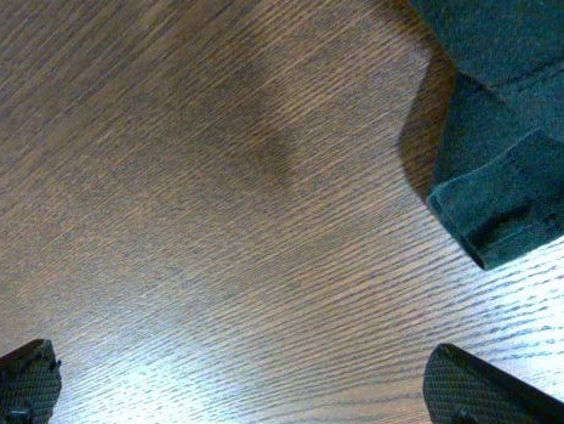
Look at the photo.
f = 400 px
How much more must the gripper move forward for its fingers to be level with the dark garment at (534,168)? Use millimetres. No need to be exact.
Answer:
Roughly 46 mm.
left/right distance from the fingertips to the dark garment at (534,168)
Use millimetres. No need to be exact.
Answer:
Estimate: 91 mm to the right.
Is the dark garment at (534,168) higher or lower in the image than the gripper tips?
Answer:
In the image, the dark garment at (534,168) appears higher than the gripper tips.
